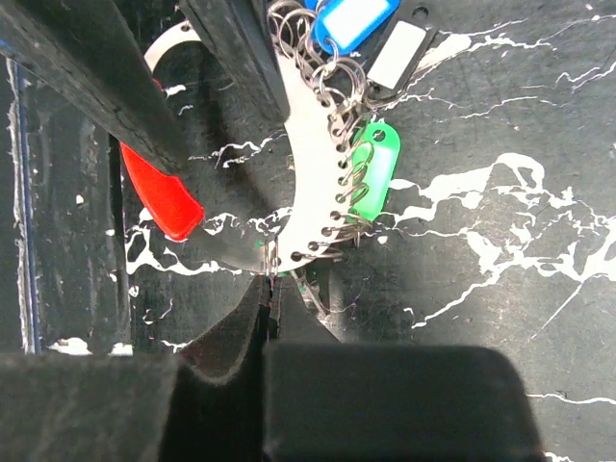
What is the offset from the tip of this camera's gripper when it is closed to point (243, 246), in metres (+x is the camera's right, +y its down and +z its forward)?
(-0.021, -0.011, 0.068)

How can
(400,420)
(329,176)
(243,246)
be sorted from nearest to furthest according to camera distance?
(400,420) → (329,176) → (243,246)

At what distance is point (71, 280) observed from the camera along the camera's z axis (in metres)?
0.249

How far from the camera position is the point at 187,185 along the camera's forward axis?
0.739ft

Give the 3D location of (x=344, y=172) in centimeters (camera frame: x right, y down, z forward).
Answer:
(1.5, -2.4, 17.1)

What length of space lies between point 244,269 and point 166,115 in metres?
0.111

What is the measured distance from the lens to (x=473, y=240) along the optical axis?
0.190 meters

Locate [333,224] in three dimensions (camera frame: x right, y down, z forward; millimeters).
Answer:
(10, -2, 169)

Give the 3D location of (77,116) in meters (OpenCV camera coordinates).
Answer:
(-0.139, -0.069, 0.246)

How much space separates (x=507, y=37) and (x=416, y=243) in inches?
3.88

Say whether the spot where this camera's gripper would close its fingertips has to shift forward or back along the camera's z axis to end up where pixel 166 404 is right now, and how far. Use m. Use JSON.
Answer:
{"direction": "back", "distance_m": 0.117}

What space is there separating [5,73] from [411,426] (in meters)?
0.322

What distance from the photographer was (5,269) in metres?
0.258

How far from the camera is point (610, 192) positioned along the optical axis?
176 mm

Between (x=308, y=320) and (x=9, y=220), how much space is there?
249 mm

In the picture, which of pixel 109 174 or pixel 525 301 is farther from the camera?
pixel 109 174

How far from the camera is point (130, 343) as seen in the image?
0.240 metres

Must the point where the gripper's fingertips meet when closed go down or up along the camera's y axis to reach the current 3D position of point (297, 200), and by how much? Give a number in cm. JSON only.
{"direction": "up", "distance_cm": 3.1}

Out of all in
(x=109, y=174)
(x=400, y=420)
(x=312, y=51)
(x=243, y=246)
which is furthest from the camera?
(x=109, y=174)

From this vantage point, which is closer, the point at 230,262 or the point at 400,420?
the point at 400,420

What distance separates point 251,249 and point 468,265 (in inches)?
4.13

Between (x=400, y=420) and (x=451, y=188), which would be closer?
(x=400, y=420)

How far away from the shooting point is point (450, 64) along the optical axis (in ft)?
0.627

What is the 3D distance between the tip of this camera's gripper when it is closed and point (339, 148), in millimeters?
64

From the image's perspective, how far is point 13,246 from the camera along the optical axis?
25.6 cm

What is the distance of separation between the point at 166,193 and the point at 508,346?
0.160 m

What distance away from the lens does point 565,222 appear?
0.180 meters
